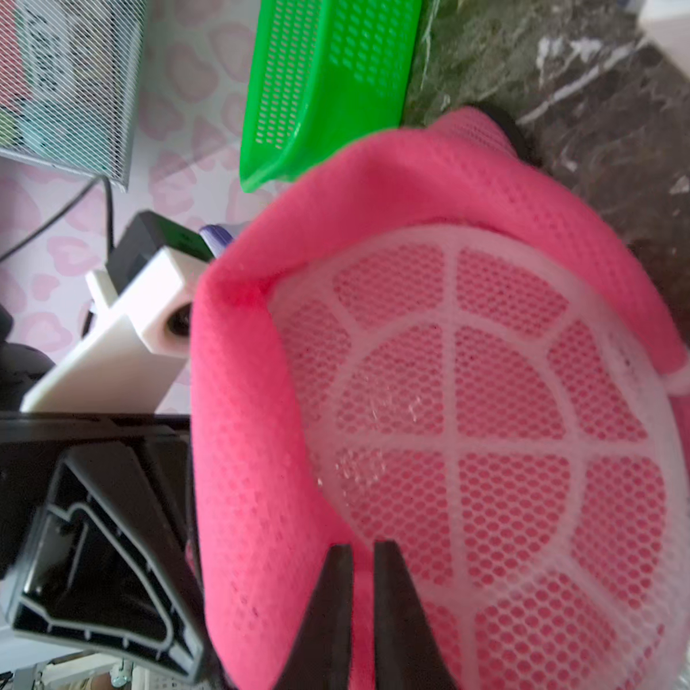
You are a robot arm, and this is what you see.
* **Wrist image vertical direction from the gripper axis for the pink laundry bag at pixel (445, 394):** up
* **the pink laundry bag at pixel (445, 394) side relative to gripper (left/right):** right
